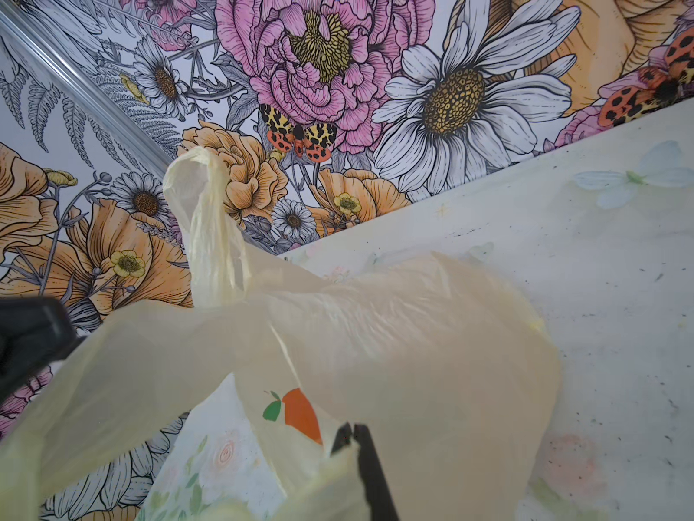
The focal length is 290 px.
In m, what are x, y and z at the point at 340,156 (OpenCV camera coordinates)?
(-0.013, -0.196, 0.610)

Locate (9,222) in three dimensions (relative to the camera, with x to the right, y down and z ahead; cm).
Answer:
(-58.4, -6.2, 51.9)

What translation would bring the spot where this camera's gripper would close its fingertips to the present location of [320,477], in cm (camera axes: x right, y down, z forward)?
(-0.8, -0.2, -1.8)

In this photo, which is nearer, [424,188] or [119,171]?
[424,188]

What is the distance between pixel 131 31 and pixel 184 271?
44.9cm

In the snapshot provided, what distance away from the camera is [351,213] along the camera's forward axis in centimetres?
70.8

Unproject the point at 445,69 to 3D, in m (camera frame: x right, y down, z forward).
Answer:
(0.150, -0.271, 0.457)

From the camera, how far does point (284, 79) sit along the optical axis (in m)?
0.536

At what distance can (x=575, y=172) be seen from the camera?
416 millimetres

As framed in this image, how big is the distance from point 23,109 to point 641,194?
0.993m

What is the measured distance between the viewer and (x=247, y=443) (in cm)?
45.2

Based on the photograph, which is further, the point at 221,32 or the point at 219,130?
the point at 219,130

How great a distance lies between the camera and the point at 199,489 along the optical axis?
45.1 centimetres

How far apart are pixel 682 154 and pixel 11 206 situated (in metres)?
0.996

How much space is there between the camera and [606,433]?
0.228 m

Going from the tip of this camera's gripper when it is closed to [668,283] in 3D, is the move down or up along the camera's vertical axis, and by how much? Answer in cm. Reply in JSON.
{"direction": "up", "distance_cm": 3.5}

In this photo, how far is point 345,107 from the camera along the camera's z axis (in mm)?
539

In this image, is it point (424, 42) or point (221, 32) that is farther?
point (221, 32)

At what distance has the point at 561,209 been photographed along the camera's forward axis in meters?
0.389

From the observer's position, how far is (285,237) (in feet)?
2.735

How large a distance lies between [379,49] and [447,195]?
252 millimetres

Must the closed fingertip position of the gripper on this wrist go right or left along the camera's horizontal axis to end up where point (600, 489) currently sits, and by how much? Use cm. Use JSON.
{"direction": "right", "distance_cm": 19.4}

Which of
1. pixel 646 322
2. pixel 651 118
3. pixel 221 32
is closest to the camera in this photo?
pixel 646 322

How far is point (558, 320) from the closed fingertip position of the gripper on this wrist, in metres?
0.310

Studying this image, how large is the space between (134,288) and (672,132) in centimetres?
93.4

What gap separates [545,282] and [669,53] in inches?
13.01

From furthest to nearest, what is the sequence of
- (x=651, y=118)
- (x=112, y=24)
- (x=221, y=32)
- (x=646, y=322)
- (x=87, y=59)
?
(x=87, y=59), (x=112, y=24), (x=221, y=32), (x=651, y=118), (x=646, y=322)
